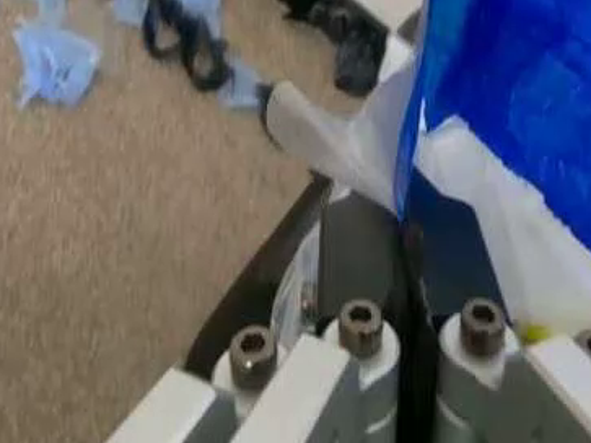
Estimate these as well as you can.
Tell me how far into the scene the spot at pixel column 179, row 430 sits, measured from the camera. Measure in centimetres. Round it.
About 7 centimetres.
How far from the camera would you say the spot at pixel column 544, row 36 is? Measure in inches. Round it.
About 5 inches.
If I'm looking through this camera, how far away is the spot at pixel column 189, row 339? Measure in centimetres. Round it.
About 42 centimetres.
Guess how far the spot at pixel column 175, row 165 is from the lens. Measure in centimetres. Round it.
About 45 centimetres.
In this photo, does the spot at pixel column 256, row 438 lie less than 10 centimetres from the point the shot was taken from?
Yes.
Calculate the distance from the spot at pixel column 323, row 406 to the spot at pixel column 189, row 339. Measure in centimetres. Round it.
About 36 centimetres.
